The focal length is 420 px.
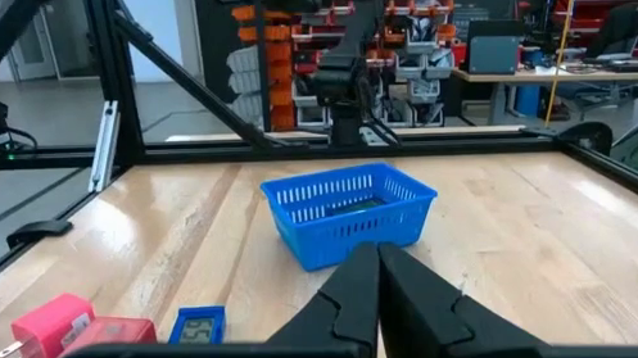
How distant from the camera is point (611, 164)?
22.63 inches

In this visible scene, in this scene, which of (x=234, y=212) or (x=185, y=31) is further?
(x=185, y=31)

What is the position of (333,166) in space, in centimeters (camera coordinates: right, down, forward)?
(2.3, -2.0, 65.9)

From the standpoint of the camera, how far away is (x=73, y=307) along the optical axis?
30.2cm

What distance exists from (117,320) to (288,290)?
0.134 meters

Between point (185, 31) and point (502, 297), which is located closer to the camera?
point (502, 297)

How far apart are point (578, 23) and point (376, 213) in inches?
153.98

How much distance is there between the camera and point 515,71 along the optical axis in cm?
204.5

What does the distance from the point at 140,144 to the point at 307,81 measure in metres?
1.711

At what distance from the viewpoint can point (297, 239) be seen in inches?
14.44

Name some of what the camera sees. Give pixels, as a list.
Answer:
- blue basket (349, 212)

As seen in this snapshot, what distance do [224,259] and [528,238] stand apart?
315 mm

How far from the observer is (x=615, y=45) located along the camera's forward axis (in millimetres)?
2879

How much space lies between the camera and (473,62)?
206.0cm

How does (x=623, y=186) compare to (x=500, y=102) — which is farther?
(x=500, y=102)

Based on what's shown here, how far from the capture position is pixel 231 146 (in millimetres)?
721

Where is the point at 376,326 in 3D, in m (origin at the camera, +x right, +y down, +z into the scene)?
(0.009, 0.023, 0.064)

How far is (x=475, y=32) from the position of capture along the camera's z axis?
2.020 meters
